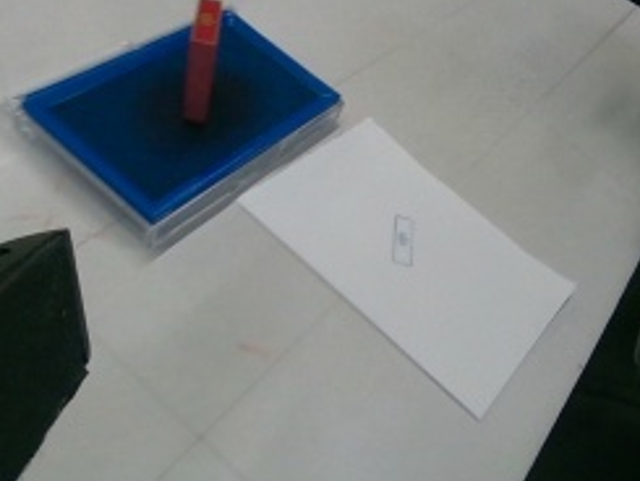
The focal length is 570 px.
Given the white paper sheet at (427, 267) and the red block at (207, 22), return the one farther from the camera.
white paper sheet
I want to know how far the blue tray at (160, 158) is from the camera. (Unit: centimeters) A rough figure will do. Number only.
25
